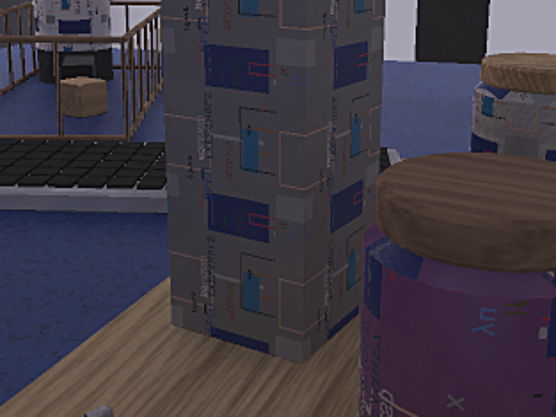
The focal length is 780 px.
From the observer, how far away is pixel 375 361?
0.236 m

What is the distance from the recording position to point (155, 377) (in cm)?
32.4

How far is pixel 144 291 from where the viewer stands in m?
0.401

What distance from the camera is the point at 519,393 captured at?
0.211 m

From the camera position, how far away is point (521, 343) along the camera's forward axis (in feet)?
0.675

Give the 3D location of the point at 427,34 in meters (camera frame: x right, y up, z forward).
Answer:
(0.414, 0.483, 2.105)

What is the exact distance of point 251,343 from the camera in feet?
1.121

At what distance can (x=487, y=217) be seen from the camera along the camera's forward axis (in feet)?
0.663

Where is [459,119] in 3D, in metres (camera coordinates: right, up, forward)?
(0.186, 0.091, 0.780)

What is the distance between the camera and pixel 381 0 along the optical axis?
1.094 ft

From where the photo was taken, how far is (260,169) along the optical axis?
0.313 meters

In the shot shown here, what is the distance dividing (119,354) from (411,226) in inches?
6.84

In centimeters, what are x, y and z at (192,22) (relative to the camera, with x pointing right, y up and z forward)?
(-3.4, 7.5, 31.1)
